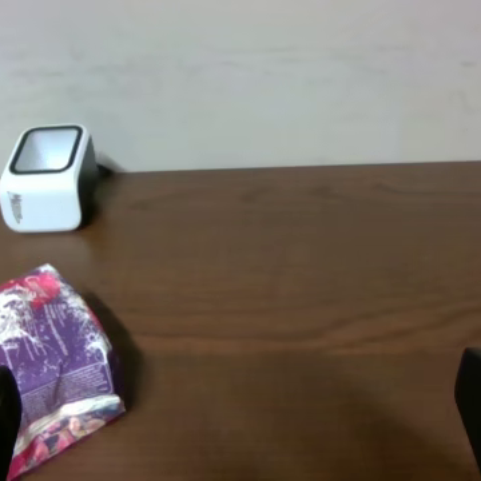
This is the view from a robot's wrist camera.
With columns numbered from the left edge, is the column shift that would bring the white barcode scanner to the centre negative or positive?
positive
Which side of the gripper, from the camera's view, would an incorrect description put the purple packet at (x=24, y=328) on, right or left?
right
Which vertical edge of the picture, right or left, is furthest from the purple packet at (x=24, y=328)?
right
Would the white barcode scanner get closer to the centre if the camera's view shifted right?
no
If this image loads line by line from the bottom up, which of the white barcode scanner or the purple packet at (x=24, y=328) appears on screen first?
the purple packet
